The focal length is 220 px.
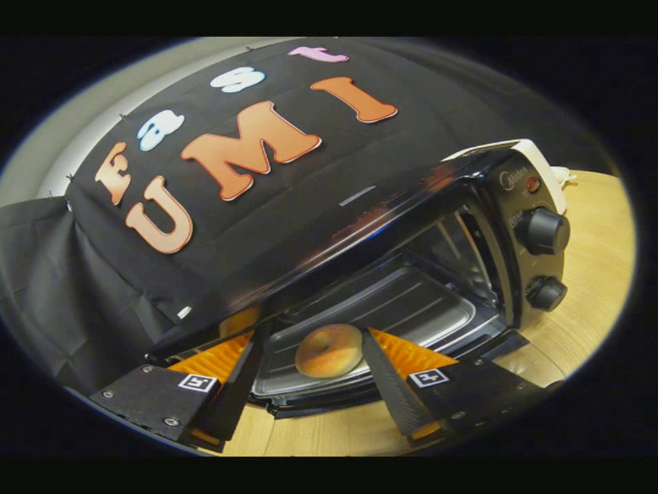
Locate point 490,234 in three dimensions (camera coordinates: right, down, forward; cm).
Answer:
(8.0, -0.8, 9.0)

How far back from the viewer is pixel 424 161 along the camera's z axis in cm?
59.3

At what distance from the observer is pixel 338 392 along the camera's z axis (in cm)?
16.4

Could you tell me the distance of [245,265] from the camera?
70.7 cm

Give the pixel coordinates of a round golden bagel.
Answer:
(329,350)

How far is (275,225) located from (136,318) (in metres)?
0.806

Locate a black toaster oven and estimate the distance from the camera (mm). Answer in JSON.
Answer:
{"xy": [482, 226], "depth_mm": 92}

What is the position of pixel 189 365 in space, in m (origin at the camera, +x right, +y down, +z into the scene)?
(-0.067, 0.067, 0.080)

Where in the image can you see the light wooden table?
(591, 274)

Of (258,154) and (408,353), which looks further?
(258,154)

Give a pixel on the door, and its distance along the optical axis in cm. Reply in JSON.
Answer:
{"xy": [317, 405], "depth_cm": 17.4}

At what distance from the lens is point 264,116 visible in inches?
20.68

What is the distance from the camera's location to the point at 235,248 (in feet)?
2.222

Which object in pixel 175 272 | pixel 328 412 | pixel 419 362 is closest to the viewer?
pixel 419 362

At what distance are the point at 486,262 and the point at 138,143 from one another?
0.974 metres

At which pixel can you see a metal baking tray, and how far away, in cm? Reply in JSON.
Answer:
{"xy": [413, 309], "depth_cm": 18.6}

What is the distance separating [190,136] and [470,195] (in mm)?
760

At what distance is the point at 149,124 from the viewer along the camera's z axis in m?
0.480

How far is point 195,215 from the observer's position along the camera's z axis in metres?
0.627

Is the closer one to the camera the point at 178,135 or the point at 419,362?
the point at 419,362

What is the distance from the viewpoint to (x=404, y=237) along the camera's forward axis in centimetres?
9.5

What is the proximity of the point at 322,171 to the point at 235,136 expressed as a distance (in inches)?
11.36
